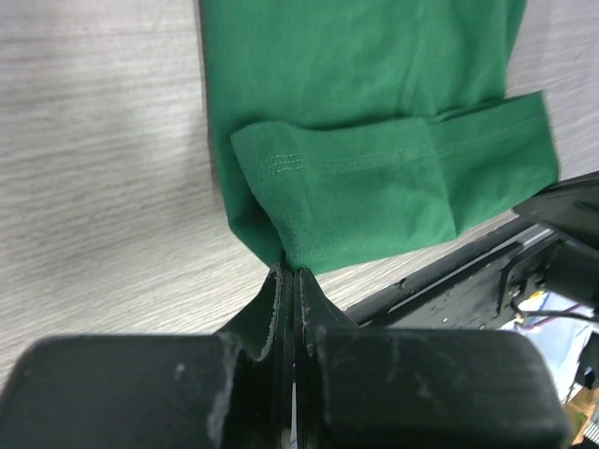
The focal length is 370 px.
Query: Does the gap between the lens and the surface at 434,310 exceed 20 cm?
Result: yes
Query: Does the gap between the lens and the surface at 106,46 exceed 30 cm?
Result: no
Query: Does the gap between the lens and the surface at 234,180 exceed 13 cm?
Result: yes
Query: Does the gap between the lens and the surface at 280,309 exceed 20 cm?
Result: no
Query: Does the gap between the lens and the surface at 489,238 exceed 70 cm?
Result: no
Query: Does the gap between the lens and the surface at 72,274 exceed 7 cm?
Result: yes
